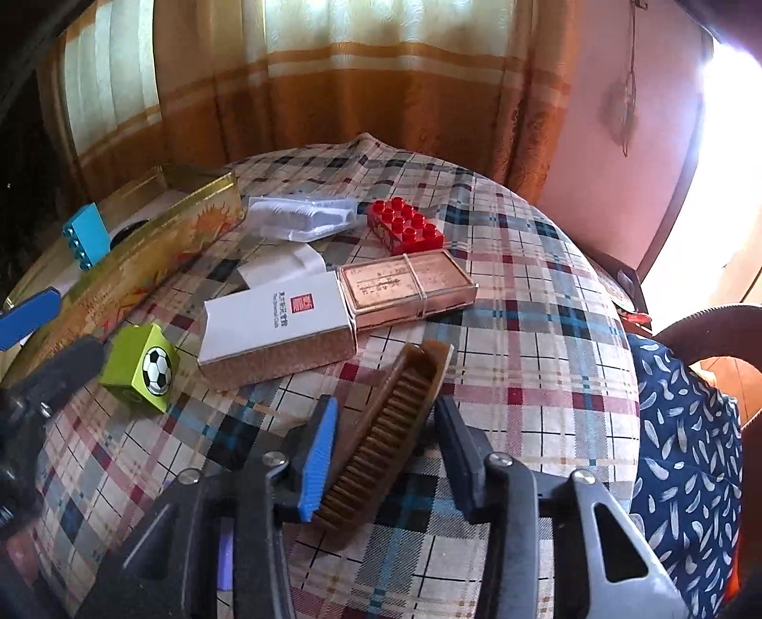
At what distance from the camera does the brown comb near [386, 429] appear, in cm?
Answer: It's about 11 cm away.
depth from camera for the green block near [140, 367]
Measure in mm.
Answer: 106 mm, roughly.
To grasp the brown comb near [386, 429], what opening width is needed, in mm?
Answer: I'd say 24 mm.
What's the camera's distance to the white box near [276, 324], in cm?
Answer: That's 13 cm.
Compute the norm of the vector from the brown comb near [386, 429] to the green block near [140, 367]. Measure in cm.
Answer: Approximately 12 cm.
